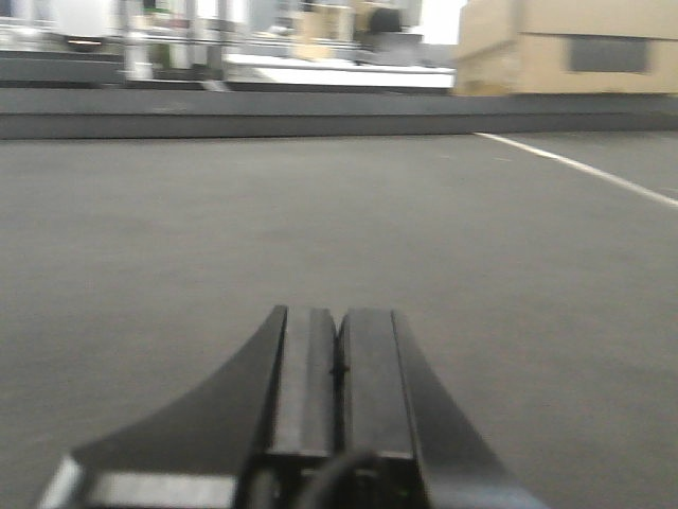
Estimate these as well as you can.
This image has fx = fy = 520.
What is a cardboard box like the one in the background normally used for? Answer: Storing or shipping things
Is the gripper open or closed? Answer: The gripper is closed, or very nearly so.
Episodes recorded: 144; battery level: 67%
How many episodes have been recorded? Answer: 144 episodes
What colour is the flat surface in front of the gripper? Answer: Dark grey
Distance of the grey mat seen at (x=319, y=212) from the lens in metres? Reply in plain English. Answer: That's 0.64 meters.
